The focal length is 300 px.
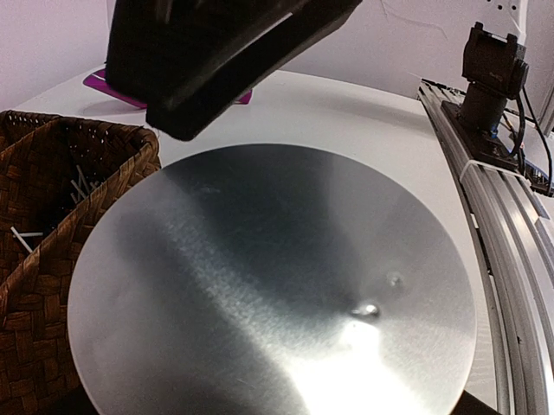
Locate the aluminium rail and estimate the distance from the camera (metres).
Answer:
(493, 199), 0.233 metres

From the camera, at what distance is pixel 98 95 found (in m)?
0.41

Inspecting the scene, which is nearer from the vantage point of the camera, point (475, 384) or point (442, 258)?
point (442, 258)

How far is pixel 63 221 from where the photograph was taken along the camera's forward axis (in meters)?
0.09

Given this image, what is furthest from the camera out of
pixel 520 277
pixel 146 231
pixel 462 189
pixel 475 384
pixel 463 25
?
pixel 463 25

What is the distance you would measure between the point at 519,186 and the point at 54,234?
1.321 ft

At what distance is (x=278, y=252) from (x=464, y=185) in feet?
0.98

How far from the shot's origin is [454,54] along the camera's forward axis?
1.457 ft

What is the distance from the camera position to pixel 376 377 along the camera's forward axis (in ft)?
0.12

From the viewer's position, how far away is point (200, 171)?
0.248ft

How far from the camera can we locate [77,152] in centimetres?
17.6

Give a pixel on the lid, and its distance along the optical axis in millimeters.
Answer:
(277, 295), 49 millimeters

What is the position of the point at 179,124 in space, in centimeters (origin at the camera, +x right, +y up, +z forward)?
(-2.7, 2.4, 8.4)

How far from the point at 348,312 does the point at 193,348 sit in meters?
0.03

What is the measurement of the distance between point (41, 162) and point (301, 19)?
0.18 meters

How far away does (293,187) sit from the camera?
0.07 meters

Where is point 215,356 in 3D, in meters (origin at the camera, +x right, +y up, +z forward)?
(-0.008, -0.024, 0.041)

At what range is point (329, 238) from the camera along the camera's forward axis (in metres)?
0.06

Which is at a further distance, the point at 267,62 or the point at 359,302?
the point at 267,62
